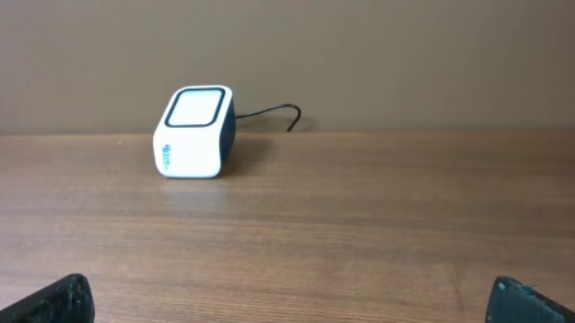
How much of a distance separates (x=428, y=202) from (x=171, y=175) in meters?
0.318

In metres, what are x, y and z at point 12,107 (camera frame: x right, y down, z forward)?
(-0.491, -0.097, 0.726)

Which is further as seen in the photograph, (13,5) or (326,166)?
(13,5)

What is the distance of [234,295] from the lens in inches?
13.74

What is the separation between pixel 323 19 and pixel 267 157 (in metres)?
0.210

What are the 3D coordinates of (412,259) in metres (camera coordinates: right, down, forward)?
(0.112, 0.087, 0.371)

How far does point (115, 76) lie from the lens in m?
0.666

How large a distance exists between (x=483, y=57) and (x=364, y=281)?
0.384 metres

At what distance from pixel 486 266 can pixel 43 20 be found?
2.299 feet

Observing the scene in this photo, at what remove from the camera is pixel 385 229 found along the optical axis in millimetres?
410

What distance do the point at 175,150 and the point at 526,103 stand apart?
493 mm

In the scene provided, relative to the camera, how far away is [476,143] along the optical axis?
21.99 inches

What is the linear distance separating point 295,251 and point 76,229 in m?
0.248

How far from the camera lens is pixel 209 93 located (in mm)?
571

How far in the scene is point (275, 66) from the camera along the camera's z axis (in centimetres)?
61.6

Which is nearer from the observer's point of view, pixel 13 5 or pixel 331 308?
pixel 331 308

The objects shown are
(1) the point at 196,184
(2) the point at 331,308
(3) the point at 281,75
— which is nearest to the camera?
(2) the point at 331,308

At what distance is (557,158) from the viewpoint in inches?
19.84

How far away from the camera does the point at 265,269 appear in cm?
37.6

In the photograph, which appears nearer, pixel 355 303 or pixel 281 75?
pixel 355 303

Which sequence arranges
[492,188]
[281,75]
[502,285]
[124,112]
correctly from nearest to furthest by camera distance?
[502,285] → [492,188] → [281,75] → [124,112]

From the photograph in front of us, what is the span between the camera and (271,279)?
0.364m

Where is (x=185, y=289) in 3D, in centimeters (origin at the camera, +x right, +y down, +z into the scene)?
(-8.8, 11.0, 36.0)
